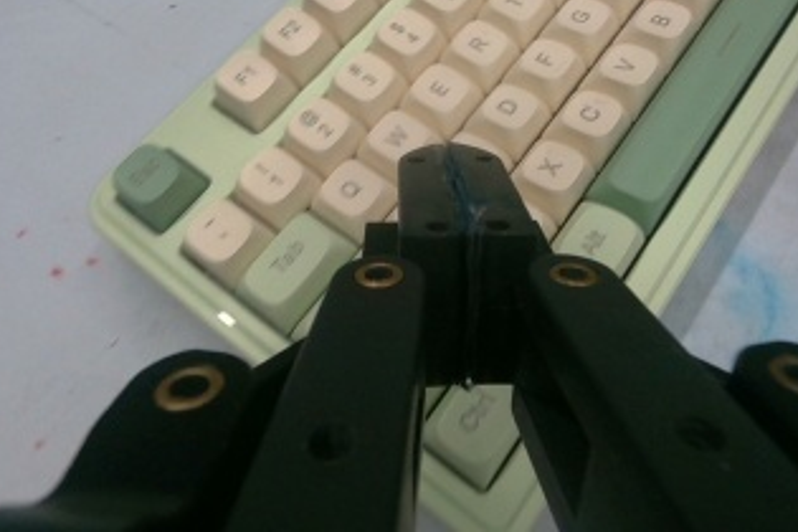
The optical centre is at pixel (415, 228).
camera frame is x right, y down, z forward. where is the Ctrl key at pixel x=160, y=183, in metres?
[-0.065, -0.012, 0.140]
